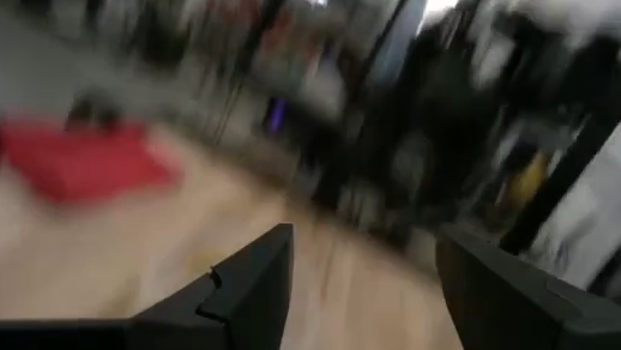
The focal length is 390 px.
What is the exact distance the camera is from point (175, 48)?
11.751 ft

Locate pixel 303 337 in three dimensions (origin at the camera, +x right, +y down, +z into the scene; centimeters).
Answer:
(-0.6, 15.5, 37.1)

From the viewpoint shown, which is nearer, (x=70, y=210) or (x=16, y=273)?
(x=16, y=273)

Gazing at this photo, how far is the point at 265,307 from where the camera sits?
0.08 m

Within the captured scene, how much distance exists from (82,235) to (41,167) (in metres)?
0.12

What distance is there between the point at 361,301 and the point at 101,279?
0.28 metres

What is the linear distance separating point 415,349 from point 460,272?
1.278 feet

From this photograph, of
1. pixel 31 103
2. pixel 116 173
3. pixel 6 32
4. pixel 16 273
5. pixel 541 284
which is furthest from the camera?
pixel 6 32

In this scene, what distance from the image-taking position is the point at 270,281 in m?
0.08

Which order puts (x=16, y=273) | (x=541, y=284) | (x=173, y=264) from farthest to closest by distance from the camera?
1. (x=173, y=264)
2. (x=16, y=273)
3. (x=541, y=284)

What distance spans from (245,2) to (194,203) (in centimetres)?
329.4

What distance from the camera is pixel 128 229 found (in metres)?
0.39

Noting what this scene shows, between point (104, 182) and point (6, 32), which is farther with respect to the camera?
point (6, 32)

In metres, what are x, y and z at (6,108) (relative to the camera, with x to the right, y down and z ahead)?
(-1.589, -0.349, 2.096)

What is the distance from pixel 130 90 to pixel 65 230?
10.208 ft

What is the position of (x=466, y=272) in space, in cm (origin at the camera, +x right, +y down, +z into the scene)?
(3.5, 2.2, 8.4)

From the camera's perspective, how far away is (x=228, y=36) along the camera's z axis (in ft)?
11.34

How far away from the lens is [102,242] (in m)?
0.36

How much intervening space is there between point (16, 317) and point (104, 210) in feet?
0.48

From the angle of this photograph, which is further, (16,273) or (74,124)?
(74,124)

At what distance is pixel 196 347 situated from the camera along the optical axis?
4.8 centimetres

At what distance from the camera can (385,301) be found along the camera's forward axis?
1.594 feet

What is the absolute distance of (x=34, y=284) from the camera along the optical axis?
29.6 centimetres
